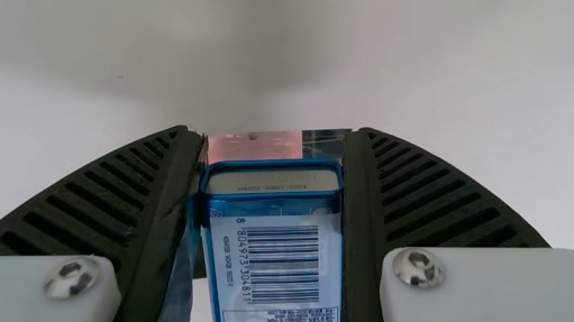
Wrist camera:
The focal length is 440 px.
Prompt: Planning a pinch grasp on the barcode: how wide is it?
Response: approx. 1.8 cm

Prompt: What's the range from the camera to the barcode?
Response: approx. 11.3 cm

